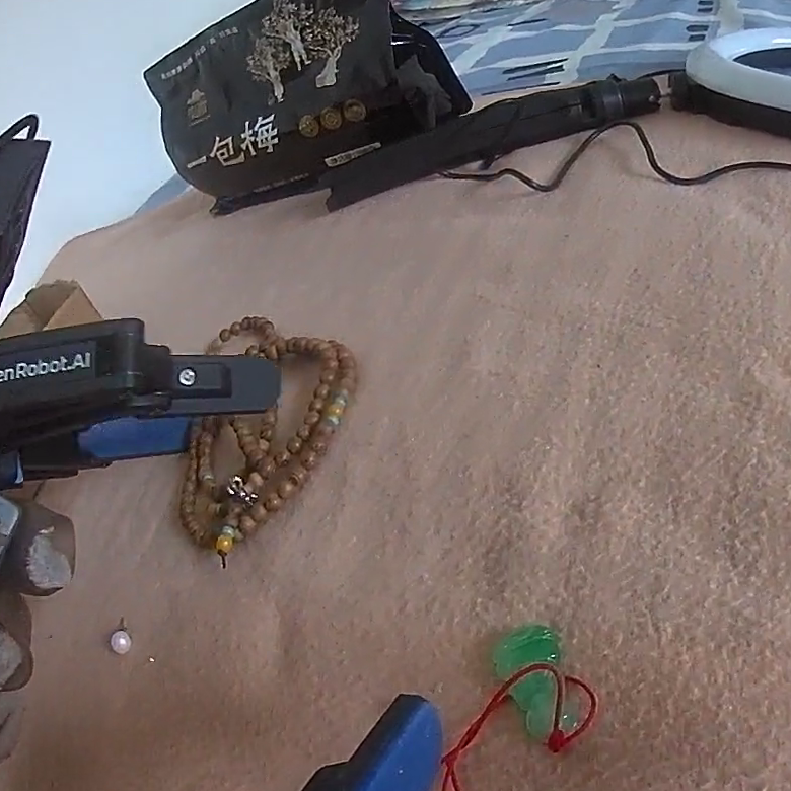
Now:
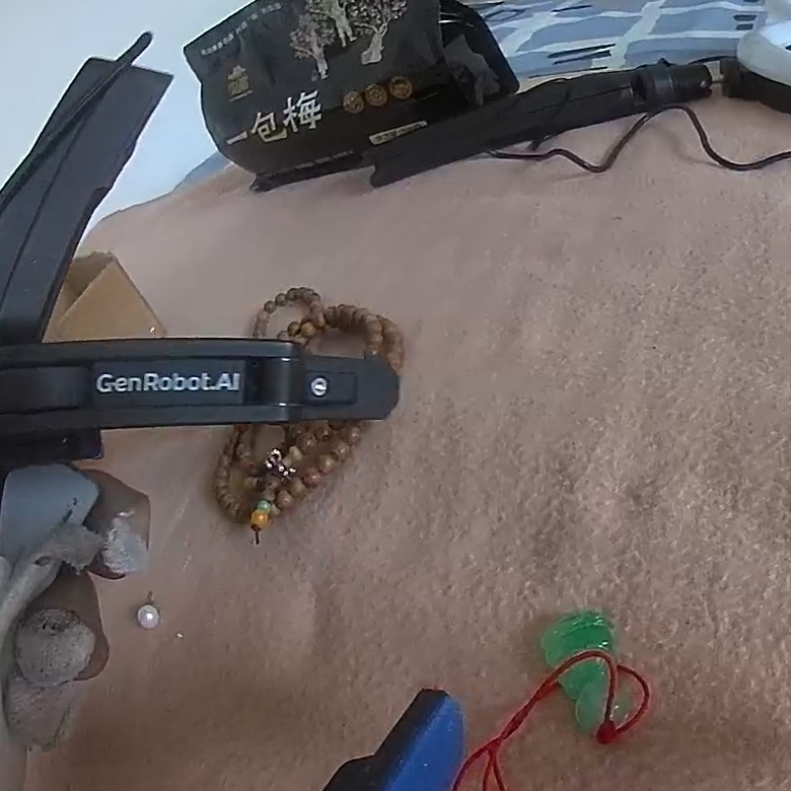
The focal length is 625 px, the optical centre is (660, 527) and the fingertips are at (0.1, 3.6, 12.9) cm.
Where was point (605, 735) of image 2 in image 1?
[555, 744]
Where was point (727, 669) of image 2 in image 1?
[670, 677]
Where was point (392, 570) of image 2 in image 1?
[351, 590]
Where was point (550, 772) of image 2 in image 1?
[504, 780]
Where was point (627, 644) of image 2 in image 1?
[574, 656]
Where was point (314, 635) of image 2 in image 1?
[279, 656]
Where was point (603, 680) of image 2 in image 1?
[552, 691]
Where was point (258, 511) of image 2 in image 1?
[222, 536]
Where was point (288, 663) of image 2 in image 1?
[255, 684]
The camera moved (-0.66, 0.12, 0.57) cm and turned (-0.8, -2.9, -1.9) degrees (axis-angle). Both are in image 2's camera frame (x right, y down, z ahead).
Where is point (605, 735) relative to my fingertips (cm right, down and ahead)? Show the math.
In image 1: (555, 744)
Lens distortion: too large to triangulate
Estimated depth ~ 13.2 cm
Right of the camera ~ -1.2 cm
Down from the camera ~ 4.6 cm
From the fingertips = (right, down, depth) - fingertips = (-1.2, 4.6, 13.2) - (0.1, 3.6, 12.9) = (-1.3, 1.0, 0.3) cm
Between the fingers? yes
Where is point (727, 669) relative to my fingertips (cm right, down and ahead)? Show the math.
In image 1: (670, 677)
Lens distortion: small
With the camera's turn undone = (670, 677) rotated by (0.8, 2.9, 1.9) degrees = (697, 669)
Disparity in x = 697 - 727 = -30 px
Pixels from centre = 697 - 660 = 37 px
Depth = (focal length * move right - pixels from centre * move ahead) / disparity = (625 * (-0.66) - 37 * 0.57) / (-30) = (-412.5 - 21.09) / (-30) = -433.59 / (-30) = 14.5 cm
Right of the camera = (x - centre x) * depth / focal length = (727 - 660) * 14.5 / 625 = 1.6 cm
Down from the camera = (y - centre y) * depth / focal length = (669 - 527) * 14.5 / 625 = 3.3 cm
From the fingertips = (right, down, depth) - fingertips = (1.6, 3.3, 14.5) - (0.1, 3.6, 12.9) = (1.5, -0.3, 1.6) cm
Between the fingers? no
